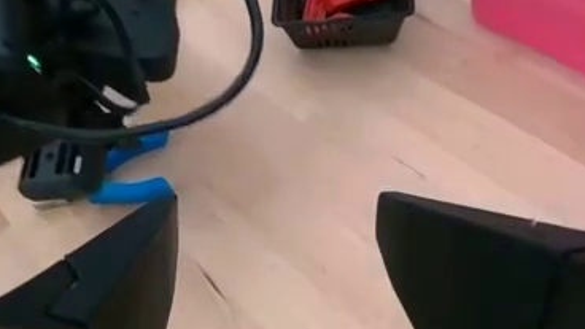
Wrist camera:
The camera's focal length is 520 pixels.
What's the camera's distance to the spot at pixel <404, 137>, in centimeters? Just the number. 41.2
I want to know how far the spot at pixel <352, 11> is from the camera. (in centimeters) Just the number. 46.9
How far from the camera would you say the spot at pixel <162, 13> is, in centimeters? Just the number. 29.1
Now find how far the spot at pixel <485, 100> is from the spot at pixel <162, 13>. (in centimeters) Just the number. 25.9
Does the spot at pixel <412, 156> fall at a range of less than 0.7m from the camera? yes
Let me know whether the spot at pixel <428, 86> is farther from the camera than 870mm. no
